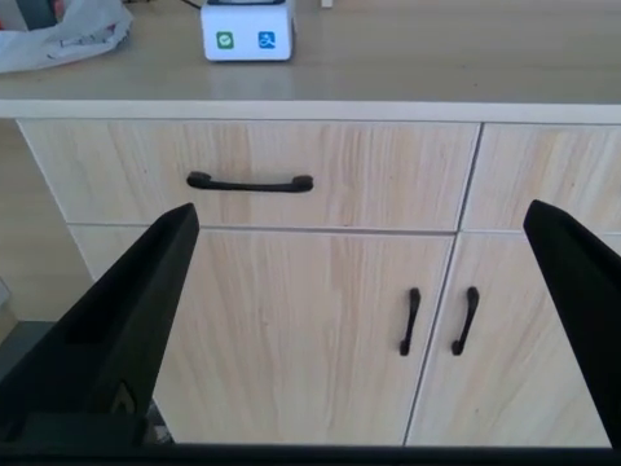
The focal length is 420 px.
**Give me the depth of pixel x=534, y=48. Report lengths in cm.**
47.5 cm

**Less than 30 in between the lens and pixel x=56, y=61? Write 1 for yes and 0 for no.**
1

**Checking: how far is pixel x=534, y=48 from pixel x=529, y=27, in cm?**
8.6 cm

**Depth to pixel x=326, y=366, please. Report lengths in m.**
0.617 m

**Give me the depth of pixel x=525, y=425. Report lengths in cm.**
70.5 cm

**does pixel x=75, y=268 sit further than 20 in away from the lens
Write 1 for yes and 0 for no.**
1

